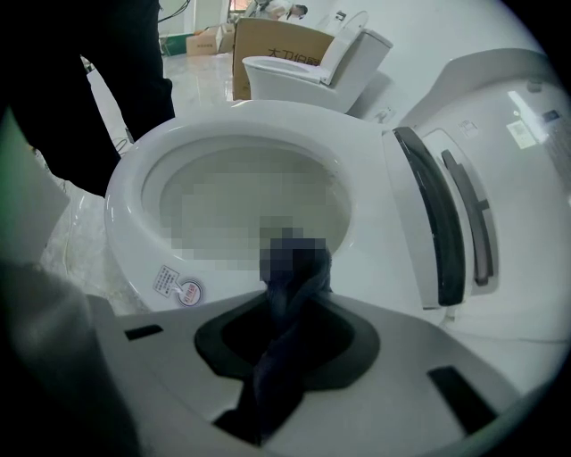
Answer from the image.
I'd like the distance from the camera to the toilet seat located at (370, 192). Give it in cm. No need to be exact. 18
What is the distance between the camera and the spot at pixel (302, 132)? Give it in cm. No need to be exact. 20
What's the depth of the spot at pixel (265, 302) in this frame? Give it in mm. 86
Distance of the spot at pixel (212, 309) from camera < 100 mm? yes
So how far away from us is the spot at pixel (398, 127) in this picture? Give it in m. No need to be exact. 0.18
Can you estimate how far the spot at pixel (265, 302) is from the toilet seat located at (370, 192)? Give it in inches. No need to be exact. 8
